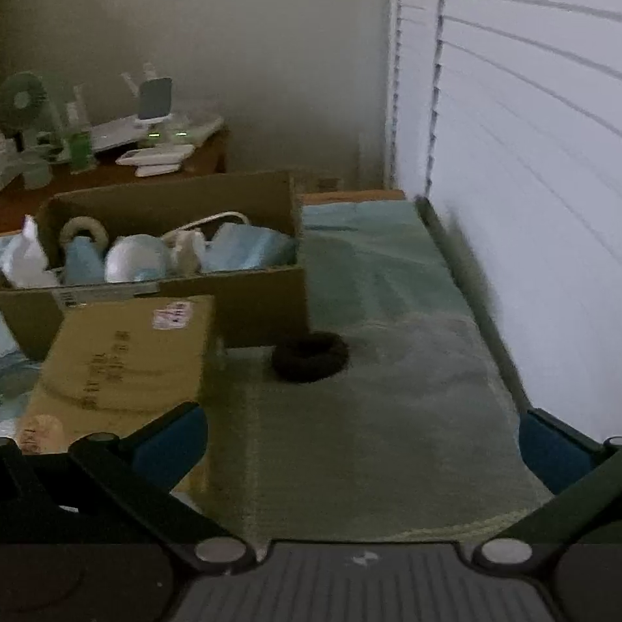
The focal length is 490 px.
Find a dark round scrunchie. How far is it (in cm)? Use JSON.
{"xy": [309, 357], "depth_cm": 28.6}
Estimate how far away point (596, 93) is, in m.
0.191
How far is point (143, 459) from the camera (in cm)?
9.4
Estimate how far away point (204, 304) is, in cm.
25.9
